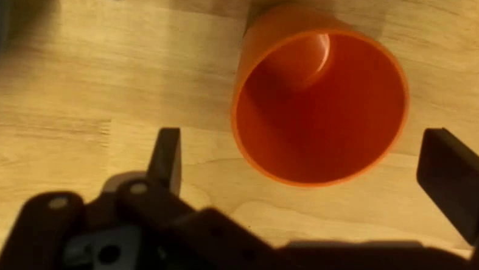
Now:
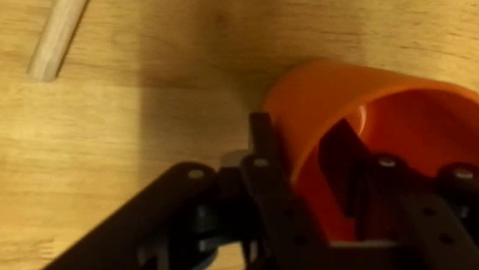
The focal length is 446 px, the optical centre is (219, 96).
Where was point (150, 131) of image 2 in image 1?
[189, 46]
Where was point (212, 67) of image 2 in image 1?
[243, 1]
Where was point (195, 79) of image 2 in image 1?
[228, 9]
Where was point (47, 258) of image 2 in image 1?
[104, 133]
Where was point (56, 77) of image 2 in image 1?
out of view
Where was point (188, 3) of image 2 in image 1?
out of view
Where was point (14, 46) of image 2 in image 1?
out of view
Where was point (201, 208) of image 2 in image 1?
on the gripper
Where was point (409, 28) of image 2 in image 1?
out of view
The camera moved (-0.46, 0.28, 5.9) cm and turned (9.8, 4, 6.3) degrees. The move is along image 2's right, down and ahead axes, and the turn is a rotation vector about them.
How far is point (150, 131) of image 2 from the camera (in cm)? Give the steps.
Same point in image 1: (189, 46)
Lens distortion: small
Without the rotation = (189, 46) rotated by (-9.8, -4, -6.3) degrees = (157, 128)
Disparity in x = 157 - 150 = 7 px, too small to triangulate
Estimated depth ~ 21.3 cm
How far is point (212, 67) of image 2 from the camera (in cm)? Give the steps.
Same point in image 1: (243, 1)
Lens distortion: small
Without the rotation = (243, 1) rotated by (-9.8, -4, -6.3) degrees = (205, 78)
Disparity in y = 78 - 67 = 11 px
Pixels from centre = 78 - 96 = -18 px
Depth = (focal length * move down - pixels from centre * move ahead) / disparity = (446 * 0.28 - (-18) * 5.9) / 11 = (124.88 - (-106.2)) / 11 = 231.08 / 11 = 21.0 cm
